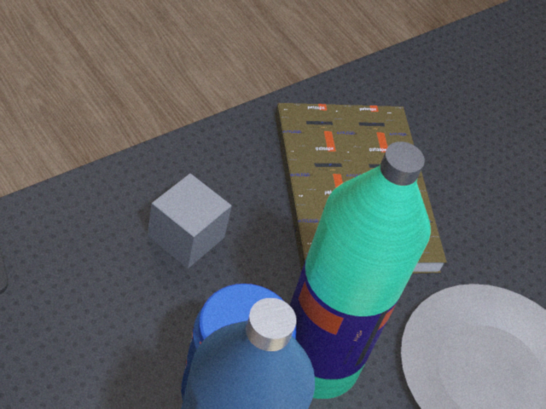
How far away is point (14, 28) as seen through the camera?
222.4 cm

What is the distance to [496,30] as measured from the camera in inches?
52.25

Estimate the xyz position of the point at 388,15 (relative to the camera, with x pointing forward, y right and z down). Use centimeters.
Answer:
(249.0, 29.9, -48.8)

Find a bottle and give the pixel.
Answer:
[359, 267]

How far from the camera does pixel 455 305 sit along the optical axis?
1013 millimetres

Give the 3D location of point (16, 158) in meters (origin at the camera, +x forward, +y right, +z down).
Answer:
(1.995, -0.531, -0.096)

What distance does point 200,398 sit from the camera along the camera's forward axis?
2.137 ft

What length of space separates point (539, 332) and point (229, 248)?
13.29 inches

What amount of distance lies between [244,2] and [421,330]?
1.59 meters

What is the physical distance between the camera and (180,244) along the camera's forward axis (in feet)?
3.21

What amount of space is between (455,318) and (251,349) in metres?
0.44

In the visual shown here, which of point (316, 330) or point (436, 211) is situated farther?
point (436, 211)

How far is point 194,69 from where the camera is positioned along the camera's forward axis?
2245 millimetres

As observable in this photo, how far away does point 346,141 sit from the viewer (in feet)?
3.67

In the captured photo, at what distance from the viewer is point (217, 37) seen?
232.5 centimetres

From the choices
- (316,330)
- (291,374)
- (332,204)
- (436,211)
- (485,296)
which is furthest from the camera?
(436,211)

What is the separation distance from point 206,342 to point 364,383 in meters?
0.32

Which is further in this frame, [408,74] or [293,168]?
[408,74]
